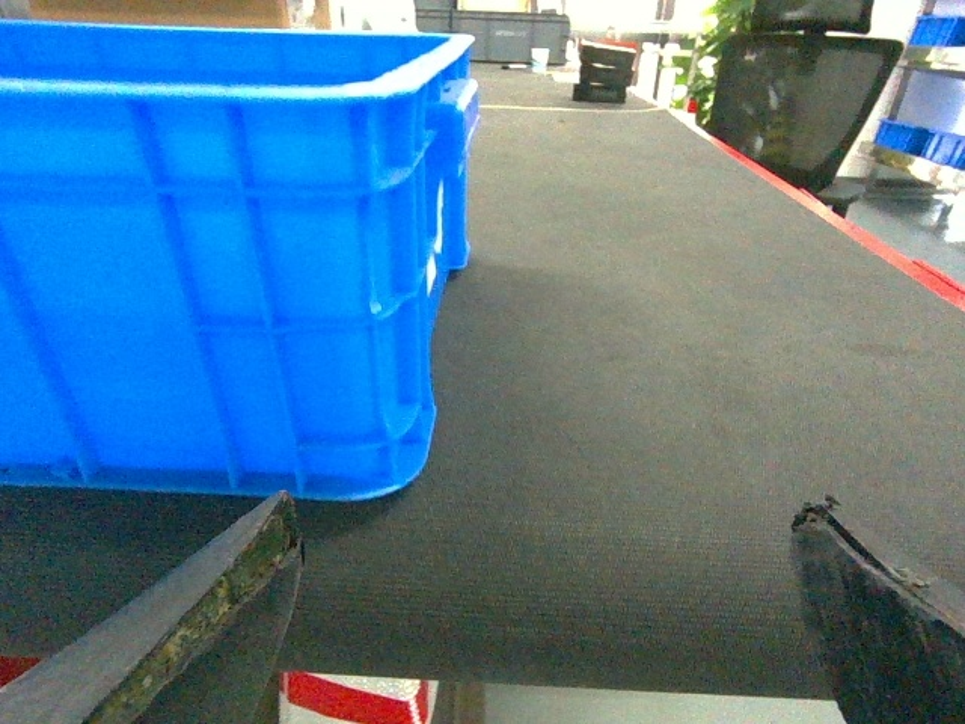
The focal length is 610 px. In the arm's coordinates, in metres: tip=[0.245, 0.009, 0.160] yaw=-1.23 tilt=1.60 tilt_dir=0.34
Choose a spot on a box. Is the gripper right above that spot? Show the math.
Box: at (211, 255)
Where the gripper would land: below the image
Error right in the image ≈ -0.108 m
Error up in the image ≈ 0.121 m
Image right, in the arm's axes = (cos(yaw), sin(yaw)) = (cos(-1.23), sin(-1.23)) = (0.334, -0.942)
Image up, in the arm's axes = (-sin(yaw), cos(yaw)) = (0.942, 0.334)
Move = error right * image right + error up * image up = -0.108 * (0.334, -0.942) + 0.121 * (0.942, 0.334) = (0.078, 0.142) m
New position = tip + move = (0.245, 0.009) + (0.078, 0.142) = (0.323, 0.151) m
Length of the move = sqrt(0.078^2 + 0.142^2) = 0.162 m
Lined up (within 0.02 m)? 0.162 >= 0.02, so no
